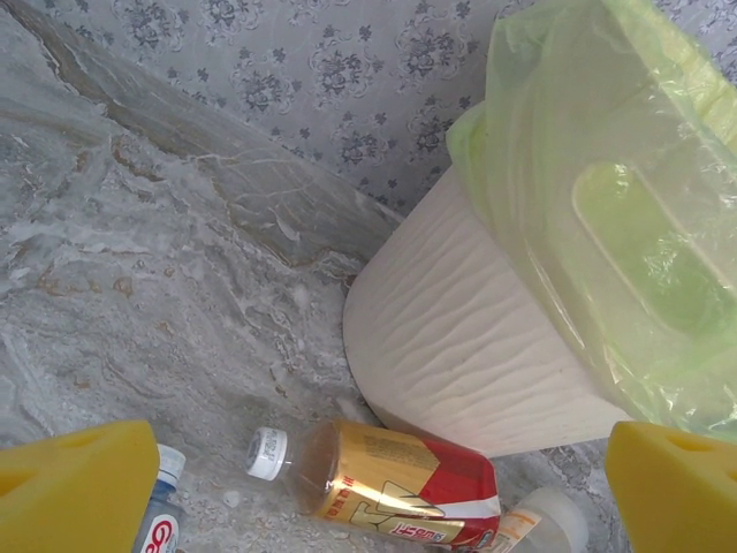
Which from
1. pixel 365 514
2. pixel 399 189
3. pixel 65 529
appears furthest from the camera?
pixel 399 189

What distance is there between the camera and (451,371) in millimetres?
310

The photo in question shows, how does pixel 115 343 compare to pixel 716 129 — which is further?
pixel 716 129

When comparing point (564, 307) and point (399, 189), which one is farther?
point (399, 189)

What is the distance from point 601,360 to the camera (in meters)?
0.225

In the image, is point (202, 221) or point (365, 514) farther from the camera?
point (202, 221)

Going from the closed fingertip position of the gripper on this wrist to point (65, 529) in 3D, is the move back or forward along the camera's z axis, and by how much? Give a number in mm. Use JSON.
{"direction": "back", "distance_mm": 25}

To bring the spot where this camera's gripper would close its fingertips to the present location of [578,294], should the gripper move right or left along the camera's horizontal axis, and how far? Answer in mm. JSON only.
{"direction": "right", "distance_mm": 98}

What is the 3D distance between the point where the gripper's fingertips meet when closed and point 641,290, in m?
0.161

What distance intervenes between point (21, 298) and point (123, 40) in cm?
28.7

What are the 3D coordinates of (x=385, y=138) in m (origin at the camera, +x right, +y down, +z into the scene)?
(0.012, -0.150, 0.490)

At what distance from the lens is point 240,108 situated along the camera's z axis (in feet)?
1.574

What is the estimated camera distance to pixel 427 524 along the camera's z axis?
0.295 m

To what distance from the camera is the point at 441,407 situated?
331 mm

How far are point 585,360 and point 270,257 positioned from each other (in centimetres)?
27.5

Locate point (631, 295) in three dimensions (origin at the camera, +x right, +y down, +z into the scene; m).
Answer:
(0.116, 0.008, 0.202)

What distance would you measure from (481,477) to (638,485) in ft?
0.903

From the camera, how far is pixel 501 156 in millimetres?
255

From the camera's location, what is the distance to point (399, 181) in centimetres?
53.4

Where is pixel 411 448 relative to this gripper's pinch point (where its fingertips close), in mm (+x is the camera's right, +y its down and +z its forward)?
(25, 85, 222)

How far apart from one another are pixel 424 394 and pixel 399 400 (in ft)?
0.095

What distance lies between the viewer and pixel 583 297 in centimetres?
21.9

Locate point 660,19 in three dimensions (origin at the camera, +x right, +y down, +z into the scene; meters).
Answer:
(0.192, -0.173, 0.300)

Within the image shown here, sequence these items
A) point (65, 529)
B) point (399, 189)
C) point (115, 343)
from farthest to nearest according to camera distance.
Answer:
point (399, 189) > point (115, 343) > point (65, 529)

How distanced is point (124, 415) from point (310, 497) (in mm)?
129

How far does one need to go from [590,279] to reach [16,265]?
13.70 inches

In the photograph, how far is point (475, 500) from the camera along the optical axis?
317 mm
